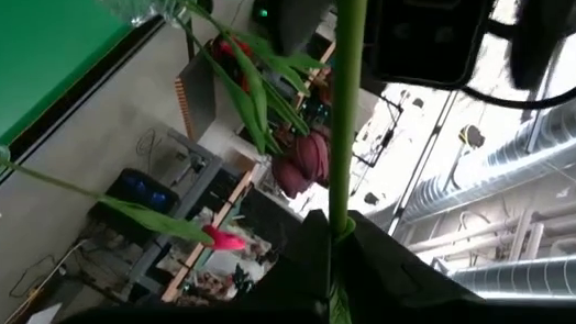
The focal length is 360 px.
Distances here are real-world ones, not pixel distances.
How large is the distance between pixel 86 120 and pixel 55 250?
42.15 inches

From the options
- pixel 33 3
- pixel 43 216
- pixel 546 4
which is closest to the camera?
pixel 546 4

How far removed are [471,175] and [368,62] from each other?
381.9cm

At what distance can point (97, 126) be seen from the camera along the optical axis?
205.8 cm

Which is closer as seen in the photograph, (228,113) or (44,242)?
(44,242)

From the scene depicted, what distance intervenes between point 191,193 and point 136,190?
45.7 centimetres

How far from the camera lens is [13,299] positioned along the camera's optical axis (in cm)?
227.1

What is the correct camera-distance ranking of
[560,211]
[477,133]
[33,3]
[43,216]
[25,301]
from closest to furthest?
[33,3] → [43,216] → [25,301] → [560,211] → [477,133]

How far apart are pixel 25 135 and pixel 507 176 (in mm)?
3620

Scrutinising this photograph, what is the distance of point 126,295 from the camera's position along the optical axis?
3.05 metres

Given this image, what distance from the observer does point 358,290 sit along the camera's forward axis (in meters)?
0.07

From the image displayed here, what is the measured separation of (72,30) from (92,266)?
9.891 feet

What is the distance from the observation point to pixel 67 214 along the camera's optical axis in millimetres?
2292

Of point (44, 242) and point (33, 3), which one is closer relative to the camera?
point (33, 3)

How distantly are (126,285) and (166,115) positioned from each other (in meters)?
1.48

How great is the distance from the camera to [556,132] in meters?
2.67

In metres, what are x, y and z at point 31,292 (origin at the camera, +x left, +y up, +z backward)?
(1.763, -0.900, -2.425)

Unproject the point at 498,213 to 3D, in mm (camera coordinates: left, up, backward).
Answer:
(-2091, -512, -3469)

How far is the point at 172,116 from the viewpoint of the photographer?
2928 mm

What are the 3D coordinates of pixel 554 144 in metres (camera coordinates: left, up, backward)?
(-2.036, 0.134, -2.663)

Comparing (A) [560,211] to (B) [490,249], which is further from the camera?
(B) [490,249]

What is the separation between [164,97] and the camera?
8.601ft

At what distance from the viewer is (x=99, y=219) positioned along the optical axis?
8.493ft
